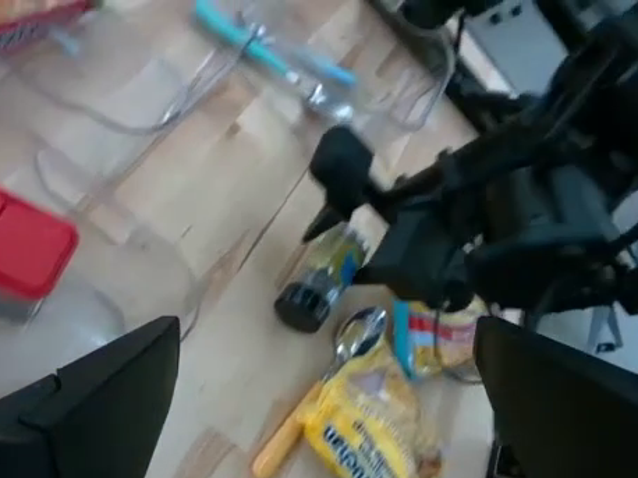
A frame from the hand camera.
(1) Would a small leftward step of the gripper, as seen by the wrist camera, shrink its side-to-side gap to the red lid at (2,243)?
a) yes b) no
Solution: a
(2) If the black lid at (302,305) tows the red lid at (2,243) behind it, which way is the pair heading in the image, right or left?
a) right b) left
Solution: a
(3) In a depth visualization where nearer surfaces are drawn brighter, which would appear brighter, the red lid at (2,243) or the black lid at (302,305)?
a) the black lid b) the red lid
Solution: b
